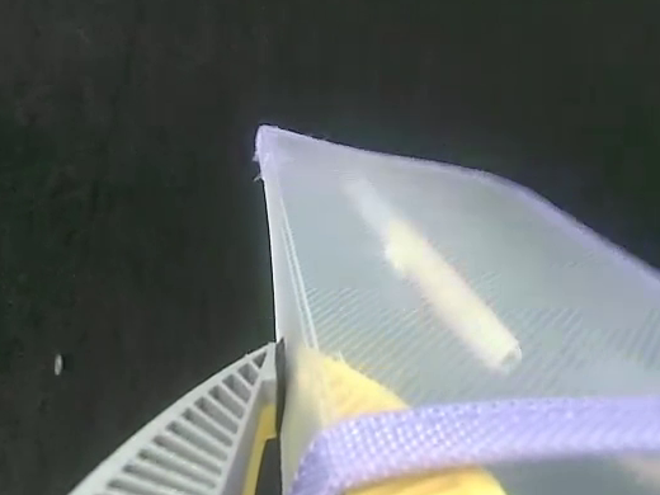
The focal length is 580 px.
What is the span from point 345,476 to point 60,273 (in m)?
0.23

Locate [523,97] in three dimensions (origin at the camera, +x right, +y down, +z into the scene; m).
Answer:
(0.104, -0.081, 0.310)

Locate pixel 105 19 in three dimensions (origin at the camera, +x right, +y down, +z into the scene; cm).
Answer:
(-11.0, -11.2, 29.1)

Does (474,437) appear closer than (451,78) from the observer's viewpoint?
Yes

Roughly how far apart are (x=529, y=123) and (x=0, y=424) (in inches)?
11.65

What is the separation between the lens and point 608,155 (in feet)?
1.02

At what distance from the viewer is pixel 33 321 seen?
268 millimetres

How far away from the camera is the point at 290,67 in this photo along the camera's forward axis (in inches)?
11.74

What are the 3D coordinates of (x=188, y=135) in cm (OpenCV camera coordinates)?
(-7.0, -5.5, 28.8)

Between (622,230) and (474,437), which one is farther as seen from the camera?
(622,230)

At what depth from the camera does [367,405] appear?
96 millimetres

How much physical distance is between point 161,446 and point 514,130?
0.871ft

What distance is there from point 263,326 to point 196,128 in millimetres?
103

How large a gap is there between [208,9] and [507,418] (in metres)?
0.27

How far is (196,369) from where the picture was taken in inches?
10.74

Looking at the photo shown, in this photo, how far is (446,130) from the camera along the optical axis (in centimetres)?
30.3

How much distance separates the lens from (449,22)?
312 mm

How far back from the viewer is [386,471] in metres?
0.08

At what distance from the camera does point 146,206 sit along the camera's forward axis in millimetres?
281

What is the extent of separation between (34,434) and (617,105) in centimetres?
33.6

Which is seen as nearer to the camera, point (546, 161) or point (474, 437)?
point (474, 437)
